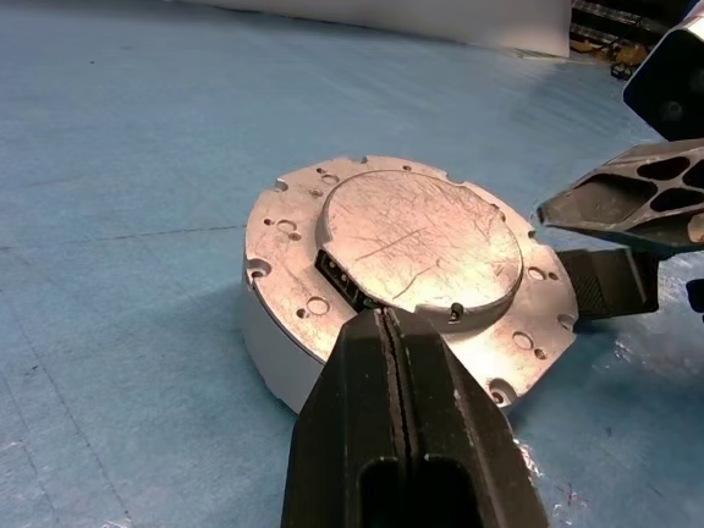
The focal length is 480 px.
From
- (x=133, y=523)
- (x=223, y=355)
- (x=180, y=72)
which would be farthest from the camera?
(x=180, y=72)

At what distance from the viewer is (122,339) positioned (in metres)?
0.132

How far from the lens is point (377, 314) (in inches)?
3.92

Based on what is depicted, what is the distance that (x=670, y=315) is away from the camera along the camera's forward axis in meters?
0.224

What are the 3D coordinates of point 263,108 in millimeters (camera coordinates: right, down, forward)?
(-59, -103, 312)

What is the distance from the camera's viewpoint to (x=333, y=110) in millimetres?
346

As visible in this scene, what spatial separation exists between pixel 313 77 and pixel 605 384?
0.331 meters

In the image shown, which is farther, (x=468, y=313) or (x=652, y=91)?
(x=652, y=91)

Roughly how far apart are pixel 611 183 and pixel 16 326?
17.8 cm

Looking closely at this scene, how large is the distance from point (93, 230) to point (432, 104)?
13.42 inches

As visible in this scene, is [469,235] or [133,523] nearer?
[133,523]

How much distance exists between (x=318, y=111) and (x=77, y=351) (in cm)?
25.3

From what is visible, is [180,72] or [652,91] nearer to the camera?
[652,91]

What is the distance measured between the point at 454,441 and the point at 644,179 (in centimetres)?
11.6

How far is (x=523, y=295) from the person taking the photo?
0.448 feet

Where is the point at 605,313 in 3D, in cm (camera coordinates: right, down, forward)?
(9.4, 1.9, 17.9)

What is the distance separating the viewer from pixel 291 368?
0.110m

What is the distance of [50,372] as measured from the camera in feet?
0.384

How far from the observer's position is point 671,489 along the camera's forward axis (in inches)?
5.55

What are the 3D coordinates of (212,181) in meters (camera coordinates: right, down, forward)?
(-0.064, -0.038, 0.217)

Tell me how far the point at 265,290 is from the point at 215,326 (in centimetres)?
4.1

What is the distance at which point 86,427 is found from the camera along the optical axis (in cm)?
10.8

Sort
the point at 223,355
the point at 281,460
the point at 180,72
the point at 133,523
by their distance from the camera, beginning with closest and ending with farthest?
1. the point at 133,523
2. the point at 281,460
3. the point at 223,355
4. the point at 180,72
